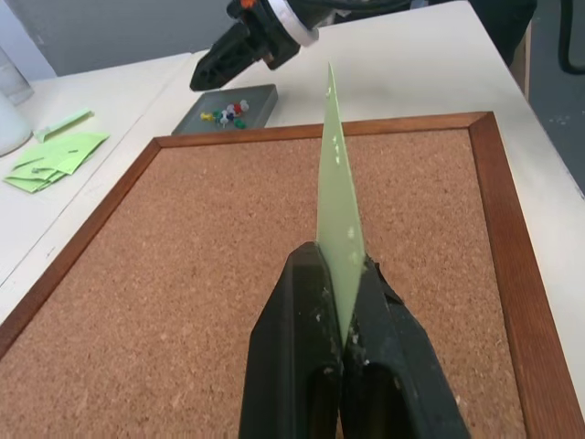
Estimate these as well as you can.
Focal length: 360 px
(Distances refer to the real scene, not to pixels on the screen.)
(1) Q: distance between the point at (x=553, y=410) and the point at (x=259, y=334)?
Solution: Around 12.8 centimetres.
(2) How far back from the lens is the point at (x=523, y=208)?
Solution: Around 19.8 centimetres.
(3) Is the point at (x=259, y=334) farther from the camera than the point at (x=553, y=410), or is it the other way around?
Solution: The point at (x=553, y=410).
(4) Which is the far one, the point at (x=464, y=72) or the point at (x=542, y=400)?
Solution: The point at (x=464, y=72).
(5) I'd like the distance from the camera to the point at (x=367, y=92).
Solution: Around 33.1 centimetres.
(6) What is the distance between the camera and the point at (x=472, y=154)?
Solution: Around 23.5 centimetres.
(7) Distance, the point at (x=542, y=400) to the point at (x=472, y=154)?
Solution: Around 15.4 centimetres.
